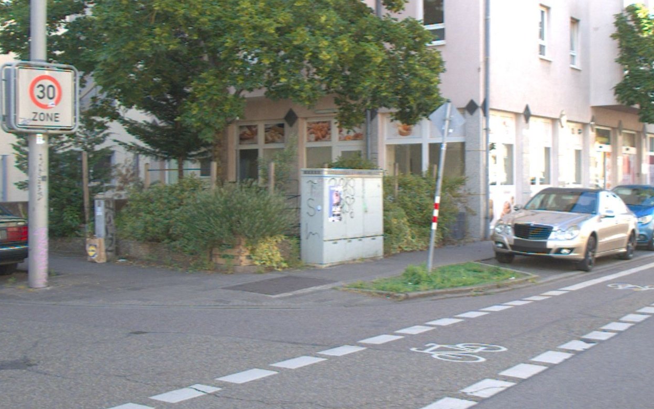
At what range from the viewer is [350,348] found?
25.6 feet

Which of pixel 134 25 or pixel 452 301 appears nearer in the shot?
pixel 452 301

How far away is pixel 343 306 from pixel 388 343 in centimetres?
323

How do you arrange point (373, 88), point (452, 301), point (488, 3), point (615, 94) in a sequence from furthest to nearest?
point (615, 94), point (488, 3), point (373, 88), point (452, 301)

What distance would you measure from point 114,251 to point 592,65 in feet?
58.0

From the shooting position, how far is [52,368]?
7028 millimetres

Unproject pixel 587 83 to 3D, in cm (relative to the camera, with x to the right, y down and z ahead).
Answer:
(841, -373, 2714)

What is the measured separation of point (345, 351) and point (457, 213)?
1244 centimetres

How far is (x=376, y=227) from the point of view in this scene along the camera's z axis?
1603 centimetres

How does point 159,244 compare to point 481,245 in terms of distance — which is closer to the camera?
point 159,244

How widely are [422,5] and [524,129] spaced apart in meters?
5.18

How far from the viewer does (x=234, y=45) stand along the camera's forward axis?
13.5 m

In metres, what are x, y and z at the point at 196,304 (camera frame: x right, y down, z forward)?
(-1.70, 1.24, 11.07)

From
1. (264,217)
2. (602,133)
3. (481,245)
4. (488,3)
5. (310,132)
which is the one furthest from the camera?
(602,133)

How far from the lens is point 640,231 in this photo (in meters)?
19.8

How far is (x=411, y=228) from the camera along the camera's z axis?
18.0m

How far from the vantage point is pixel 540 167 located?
25542mm

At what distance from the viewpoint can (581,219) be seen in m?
15.5

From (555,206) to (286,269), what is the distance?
664 cm

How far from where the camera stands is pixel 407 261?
51.2 feet

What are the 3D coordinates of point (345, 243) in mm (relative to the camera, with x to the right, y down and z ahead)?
(332, 670, 15186)

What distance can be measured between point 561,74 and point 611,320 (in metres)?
17.1

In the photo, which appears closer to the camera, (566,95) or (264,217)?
(264,217)
